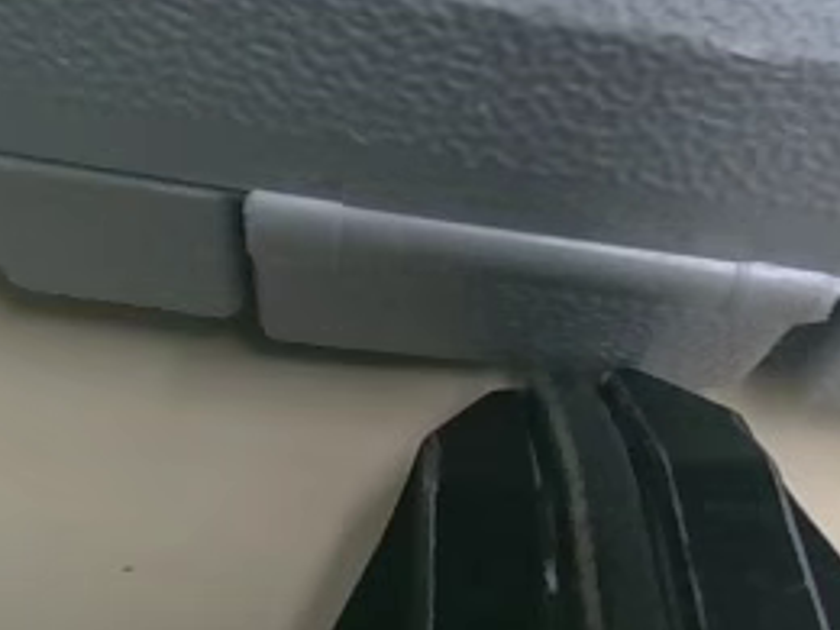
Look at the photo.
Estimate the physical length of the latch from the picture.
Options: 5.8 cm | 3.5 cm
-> 3.5 cm
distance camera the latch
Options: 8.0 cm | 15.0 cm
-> 8.0 cm
